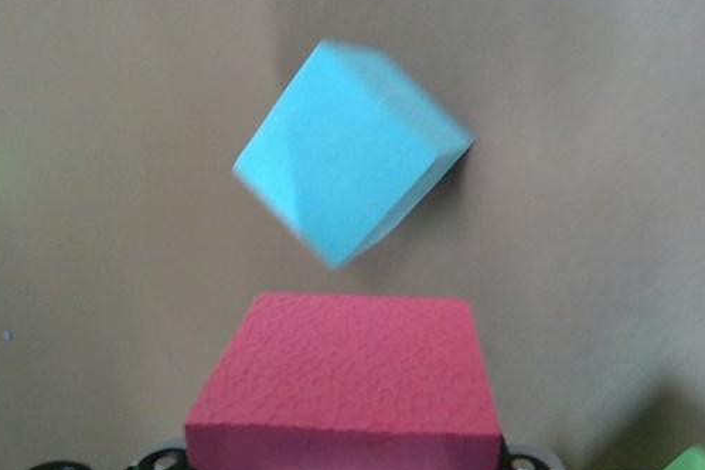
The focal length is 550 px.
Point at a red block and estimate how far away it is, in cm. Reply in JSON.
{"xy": [343, 428], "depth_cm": 10.2}
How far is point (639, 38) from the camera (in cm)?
21.0
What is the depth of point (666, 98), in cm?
21.2
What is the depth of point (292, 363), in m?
0.12
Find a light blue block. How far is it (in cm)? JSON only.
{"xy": [353, 145], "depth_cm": 19.7}
